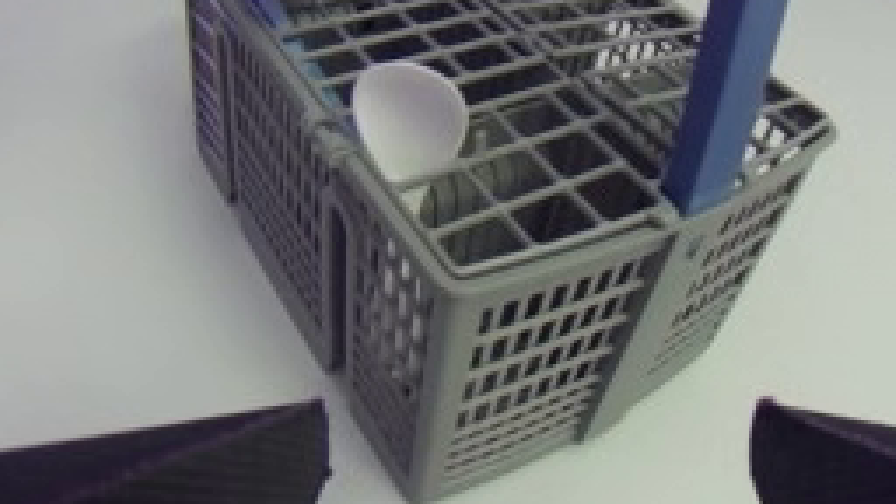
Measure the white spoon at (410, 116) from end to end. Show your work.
True size ≈ 2.9 cm
Endpoints: (379, 64), (444, 173)
Size in the image = √((444 - 379)² + (173 - 64)²) = 127 px
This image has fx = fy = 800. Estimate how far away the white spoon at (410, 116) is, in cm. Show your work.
Depth = focal length × true size / size in the image = 800 × 2.9 / 127 = 18.3 cm
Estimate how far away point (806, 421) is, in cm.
9.0
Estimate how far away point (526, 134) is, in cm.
21.8
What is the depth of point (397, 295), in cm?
20.0
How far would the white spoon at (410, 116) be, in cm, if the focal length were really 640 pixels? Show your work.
Depth = focal length × true size / size in the image = 640 × 2.9 / 127 = 14.6 cm
